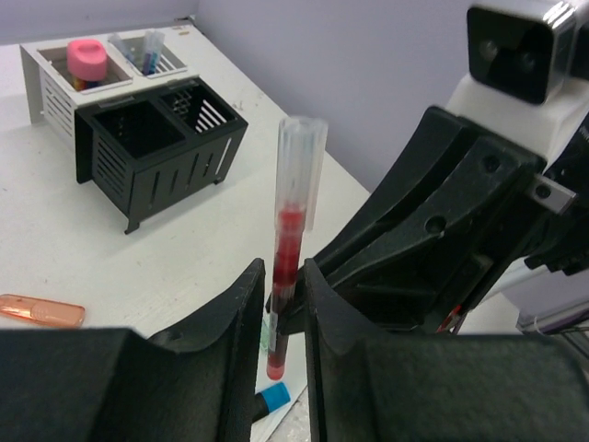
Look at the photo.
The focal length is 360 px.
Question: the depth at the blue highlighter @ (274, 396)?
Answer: 16.9 in

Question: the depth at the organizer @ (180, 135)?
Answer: 17.7 in

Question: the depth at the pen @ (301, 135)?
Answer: 4.1 in

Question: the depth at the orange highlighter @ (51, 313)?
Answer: 15.0 in

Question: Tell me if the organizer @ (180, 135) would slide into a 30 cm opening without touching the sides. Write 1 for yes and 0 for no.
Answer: 1

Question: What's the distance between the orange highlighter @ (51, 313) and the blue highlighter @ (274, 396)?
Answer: 10.5 in

